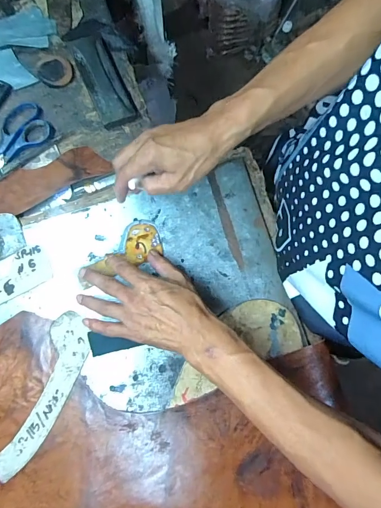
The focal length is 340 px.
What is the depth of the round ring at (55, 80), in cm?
52.0
